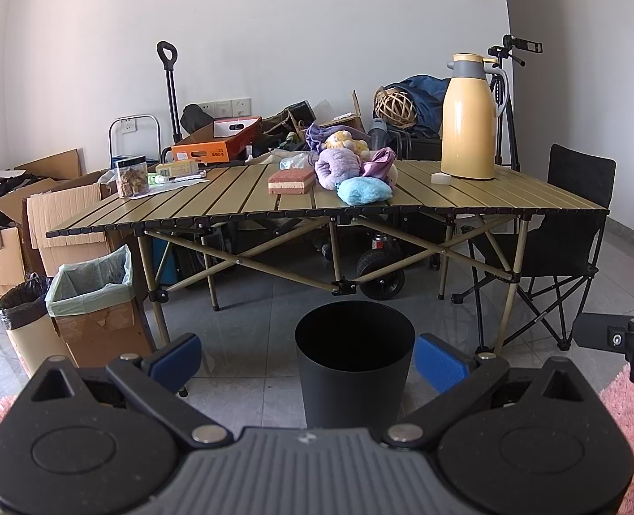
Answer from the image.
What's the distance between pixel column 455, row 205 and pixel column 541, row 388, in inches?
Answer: Around 19.9 inches
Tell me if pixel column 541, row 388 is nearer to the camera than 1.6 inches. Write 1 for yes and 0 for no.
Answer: 0
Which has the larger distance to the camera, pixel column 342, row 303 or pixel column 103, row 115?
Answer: Pixel column 103, row 115
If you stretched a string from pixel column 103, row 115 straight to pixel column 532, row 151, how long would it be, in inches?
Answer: Around 121.0 inches
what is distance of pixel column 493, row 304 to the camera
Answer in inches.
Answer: Around 44.2 inches
